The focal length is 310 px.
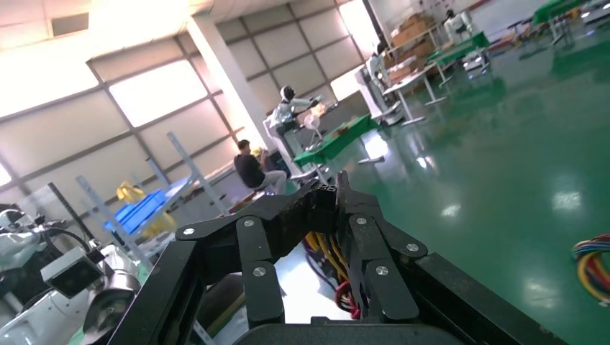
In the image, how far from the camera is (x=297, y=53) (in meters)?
6.610

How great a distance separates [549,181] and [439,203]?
0.735 meters

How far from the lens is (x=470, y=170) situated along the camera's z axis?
2.679 m

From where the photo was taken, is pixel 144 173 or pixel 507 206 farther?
pixel 144 173

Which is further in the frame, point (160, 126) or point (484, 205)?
point (160, 126)

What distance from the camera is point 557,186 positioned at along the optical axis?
194.5cm

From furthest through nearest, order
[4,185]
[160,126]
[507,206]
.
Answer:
[160,126] → [4,185] → [507,206]

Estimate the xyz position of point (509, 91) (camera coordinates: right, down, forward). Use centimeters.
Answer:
(252.2, -105.1, 388.4)

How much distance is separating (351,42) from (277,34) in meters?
1.951

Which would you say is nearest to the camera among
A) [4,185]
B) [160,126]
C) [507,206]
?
[507,206]

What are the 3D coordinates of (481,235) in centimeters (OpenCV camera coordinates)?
(108.0, 37.1, 193.7)

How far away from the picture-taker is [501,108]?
3560 millimetres

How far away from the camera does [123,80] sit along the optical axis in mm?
4917

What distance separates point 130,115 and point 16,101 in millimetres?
1344

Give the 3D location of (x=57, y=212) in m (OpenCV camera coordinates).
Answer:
(-3.505, 0.514, 4.348)

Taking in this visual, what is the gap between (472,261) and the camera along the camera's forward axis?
179.3 centimetres

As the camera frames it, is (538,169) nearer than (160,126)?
Yes

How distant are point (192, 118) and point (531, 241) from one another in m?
5.138

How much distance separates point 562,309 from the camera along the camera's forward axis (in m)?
1.294

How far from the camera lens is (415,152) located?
373.8 cm

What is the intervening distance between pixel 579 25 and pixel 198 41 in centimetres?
589.5

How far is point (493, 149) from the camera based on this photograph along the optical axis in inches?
110.04

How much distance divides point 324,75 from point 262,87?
1.545 m
